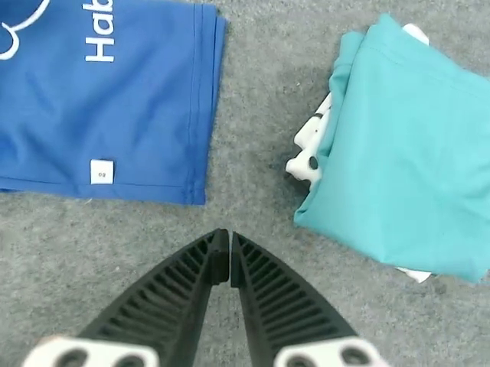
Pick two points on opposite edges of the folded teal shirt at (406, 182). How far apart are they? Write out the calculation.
Actual size ≈ 15.9 cm
Opposite edges: (386, 263), (440, 53)
Size in pixels = √((440 - 386)² + (263 - 53)²) = 217 px
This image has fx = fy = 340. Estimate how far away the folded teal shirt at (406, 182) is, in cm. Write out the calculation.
Distance = focal length × actual size / size in pixels = 340 × 15.9 / 217 = 24.9 cm
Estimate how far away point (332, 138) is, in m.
0.25
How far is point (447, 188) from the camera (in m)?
0.25
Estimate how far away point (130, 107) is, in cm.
24.7
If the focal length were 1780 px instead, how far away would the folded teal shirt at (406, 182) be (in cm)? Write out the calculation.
Distance = focal length × actual size / size in pixels = 1780 × 15.9 / 217 = 130.4 cm
